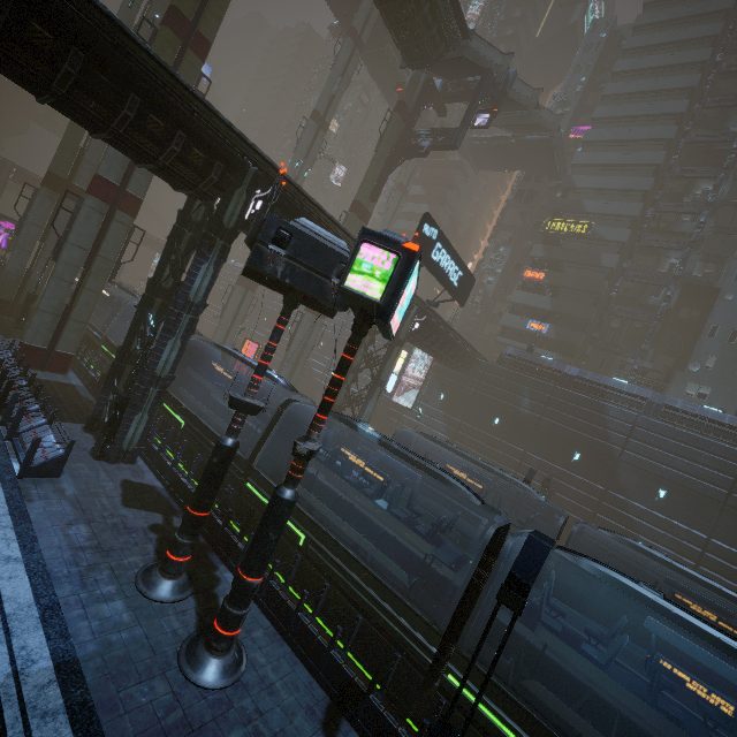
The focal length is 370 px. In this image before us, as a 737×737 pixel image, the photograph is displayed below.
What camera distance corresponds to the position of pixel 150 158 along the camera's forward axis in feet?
37.7

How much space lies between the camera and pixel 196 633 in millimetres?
8148

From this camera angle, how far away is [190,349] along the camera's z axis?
18.5 m

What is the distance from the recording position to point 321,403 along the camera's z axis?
7.76 m

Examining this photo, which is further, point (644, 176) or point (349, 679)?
point (644, 176)

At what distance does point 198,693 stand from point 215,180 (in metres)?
13.7

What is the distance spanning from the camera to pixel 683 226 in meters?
39.1

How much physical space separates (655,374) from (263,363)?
43434 millimetres

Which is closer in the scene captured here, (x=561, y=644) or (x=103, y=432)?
(x=561, y=644)

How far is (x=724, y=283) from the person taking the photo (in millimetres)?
36094

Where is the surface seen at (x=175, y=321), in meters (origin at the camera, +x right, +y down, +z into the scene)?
(-7.02, -1.70, 13.41)

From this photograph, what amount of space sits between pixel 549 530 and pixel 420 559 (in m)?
21.9

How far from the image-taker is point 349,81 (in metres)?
38.5

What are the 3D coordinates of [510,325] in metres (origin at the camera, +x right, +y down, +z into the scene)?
(16.81, -5.10, 43.56)

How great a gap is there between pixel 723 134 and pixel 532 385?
1345 inches

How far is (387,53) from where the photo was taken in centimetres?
4291

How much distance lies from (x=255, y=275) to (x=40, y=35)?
23.9 feet

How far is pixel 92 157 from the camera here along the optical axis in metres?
25.4

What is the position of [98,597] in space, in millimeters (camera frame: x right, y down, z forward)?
(-5920, 5011, 8078)

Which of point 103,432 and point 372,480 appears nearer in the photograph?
point 372,480

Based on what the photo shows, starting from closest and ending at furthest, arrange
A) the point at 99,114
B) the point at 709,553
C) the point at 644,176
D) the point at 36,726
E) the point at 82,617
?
the point at 36,726 < the point at 82,617 < the point at 99,114 < the point at 709,553 < the point at 644,176

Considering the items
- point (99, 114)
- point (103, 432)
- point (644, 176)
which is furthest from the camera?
point (644, 176)

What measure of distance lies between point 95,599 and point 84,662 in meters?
1.53
